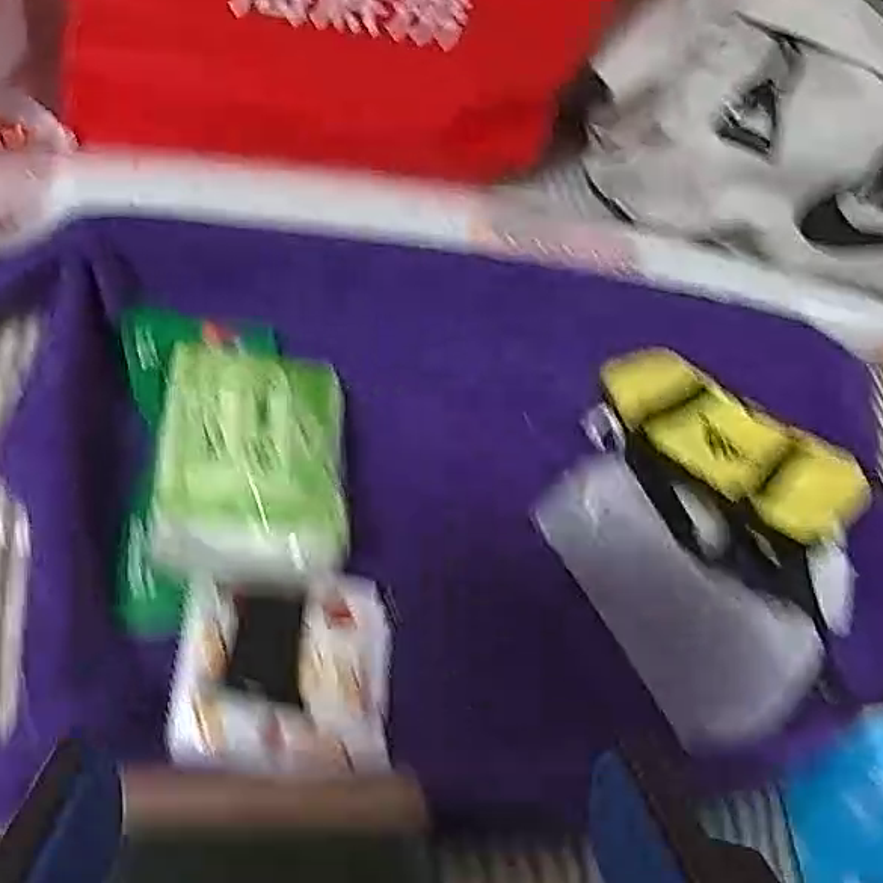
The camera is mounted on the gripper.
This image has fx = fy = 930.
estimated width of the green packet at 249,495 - 5.3 centimetres.
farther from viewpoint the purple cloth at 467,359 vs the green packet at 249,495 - The purple cloth.
